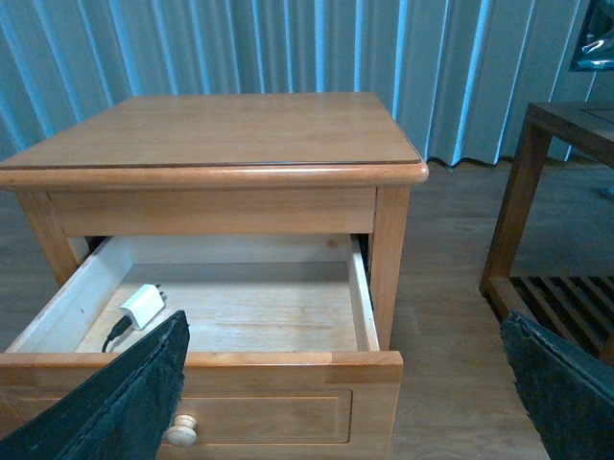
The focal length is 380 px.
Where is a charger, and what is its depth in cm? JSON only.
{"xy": [146, 302], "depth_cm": 47.0}
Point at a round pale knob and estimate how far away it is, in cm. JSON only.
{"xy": [179, 435], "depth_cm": 30.9}
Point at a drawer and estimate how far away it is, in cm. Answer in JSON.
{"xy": [291, 379], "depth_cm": 29.9}
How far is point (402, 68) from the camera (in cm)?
148.5
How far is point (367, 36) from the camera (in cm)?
141.4
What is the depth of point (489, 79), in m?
1.465
